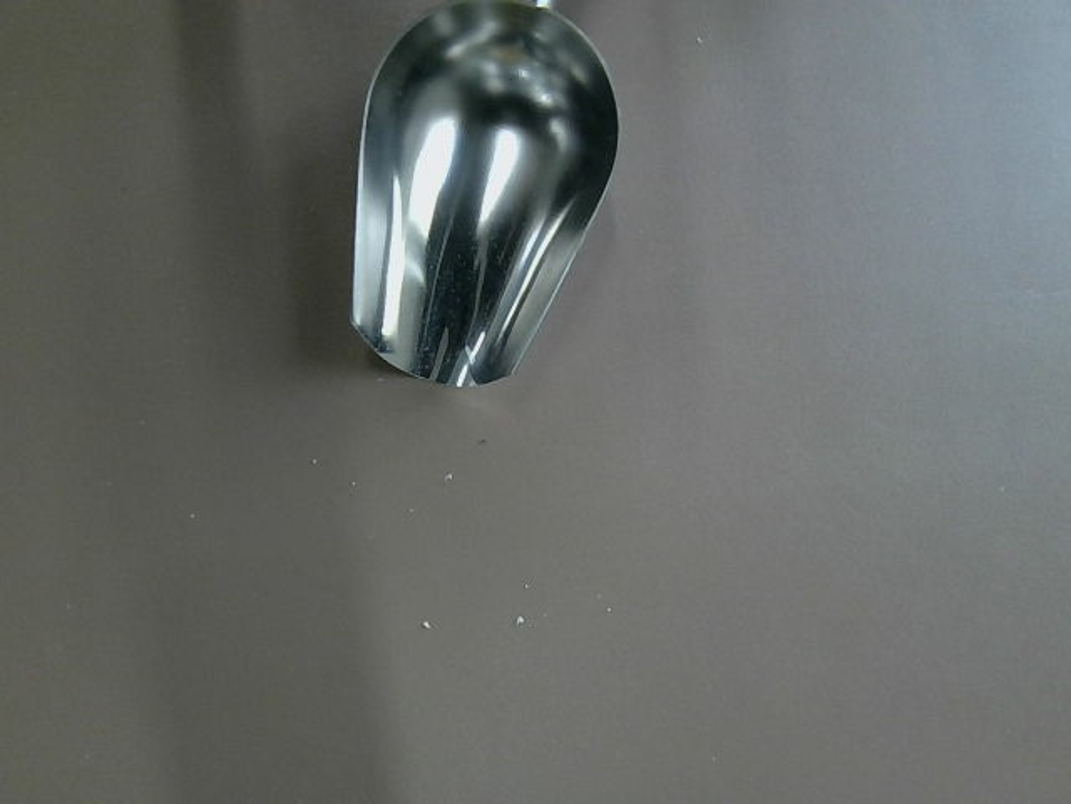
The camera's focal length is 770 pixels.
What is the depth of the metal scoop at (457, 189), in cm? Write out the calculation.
Actual size ≈ 9.4 cm
Endpoints: (357, 182), (599, 200)
Size in pixels = √((599 − 357)² + (200 − 182)²) = 243 px
Depth = focal length × actual size / size in pixels = 770 × 9.4 / 243 = 29.8 cm
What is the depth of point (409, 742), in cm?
32.4
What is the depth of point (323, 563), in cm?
32.3
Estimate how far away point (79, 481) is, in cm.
31.7
